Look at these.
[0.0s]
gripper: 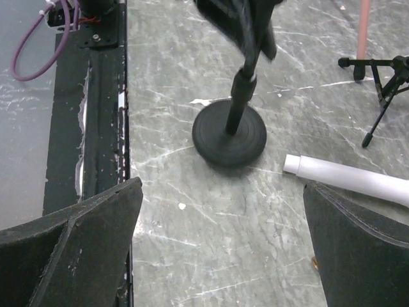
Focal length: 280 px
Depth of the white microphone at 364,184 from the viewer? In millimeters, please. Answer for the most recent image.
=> 362
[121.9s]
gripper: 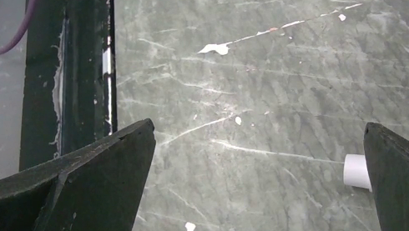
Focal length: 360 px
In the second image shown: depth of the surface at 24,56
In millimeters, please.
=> 491
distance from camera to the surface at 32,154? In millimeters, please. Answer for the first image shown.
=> 450
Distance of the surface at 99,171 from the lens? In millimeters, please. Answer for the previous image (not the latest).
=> 432
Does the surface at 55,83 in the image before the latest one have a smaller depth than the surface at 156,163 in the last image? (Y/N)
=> N.
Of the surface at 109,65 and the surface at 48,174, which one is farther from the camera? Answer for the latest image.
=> surface at 109,65
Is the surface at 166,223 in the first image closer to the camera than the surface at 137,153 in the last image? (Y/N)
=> N.
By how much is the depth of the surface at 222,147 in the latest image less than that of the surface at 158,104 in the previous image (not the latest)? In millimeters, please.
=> 122
